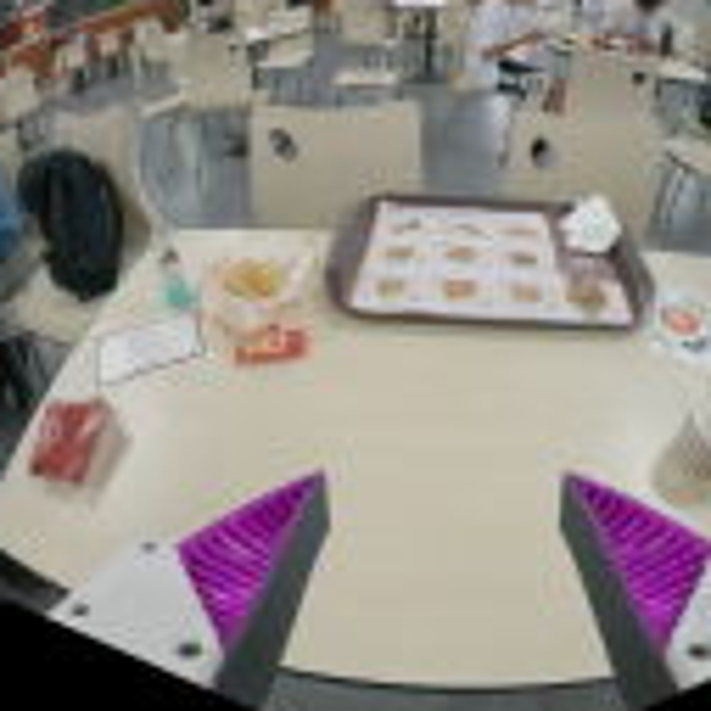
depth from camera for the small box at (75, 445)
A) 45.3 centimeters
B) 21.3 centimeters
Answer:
A
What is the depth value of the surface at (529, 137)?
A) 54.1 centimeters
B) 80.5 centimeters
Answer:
B
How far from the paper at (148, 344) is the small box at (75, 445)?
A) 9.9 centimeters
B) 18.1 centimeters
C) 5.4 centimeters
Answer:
B
